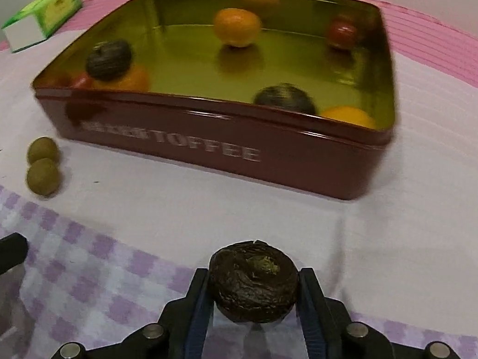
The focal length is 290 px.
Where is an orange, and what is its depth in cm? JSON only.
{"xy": [238, 27], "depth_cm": 20.0}
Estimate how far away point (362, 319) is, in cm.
11.6
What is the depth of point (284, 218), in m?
0.144
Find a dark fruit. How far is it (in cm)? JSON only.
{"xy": [254, 279], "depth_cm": 10.5}
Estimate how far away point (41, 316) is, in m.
0.117
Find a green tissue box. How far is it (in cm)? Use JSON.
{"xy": [46, 21], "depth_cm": 28.6}
